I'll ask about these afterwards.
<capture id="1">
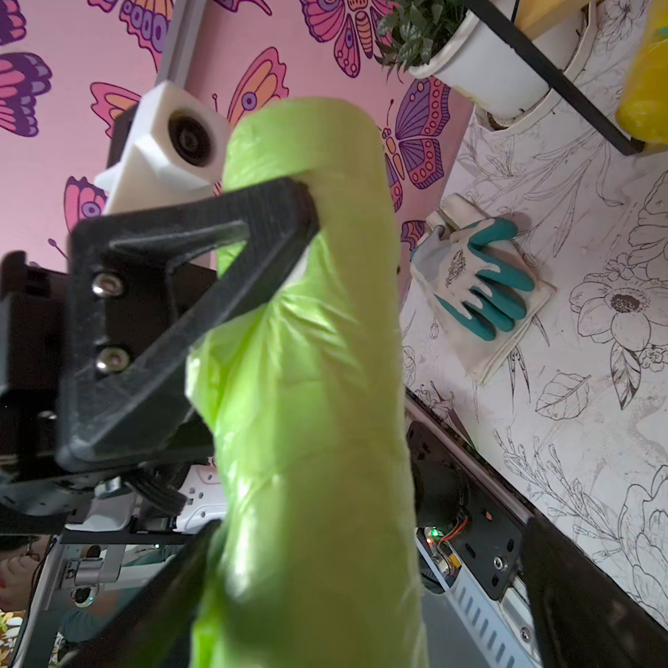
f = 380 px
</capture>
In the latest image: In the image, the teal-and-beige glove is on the right.
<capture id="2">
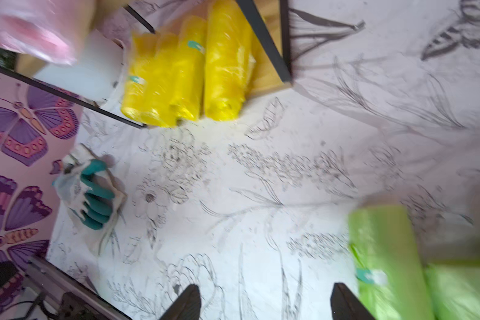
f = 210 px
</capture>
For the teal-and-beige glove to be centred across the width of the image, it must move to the right.
